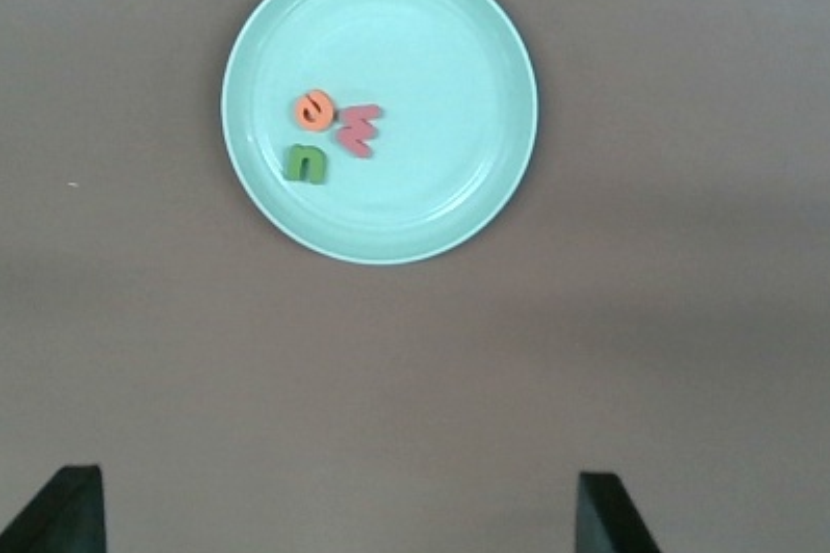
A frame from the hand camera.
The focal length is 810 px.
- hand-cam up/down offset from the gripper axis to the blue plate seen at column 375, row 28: up by 0.126 m
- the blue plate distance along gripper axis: 0.366 m
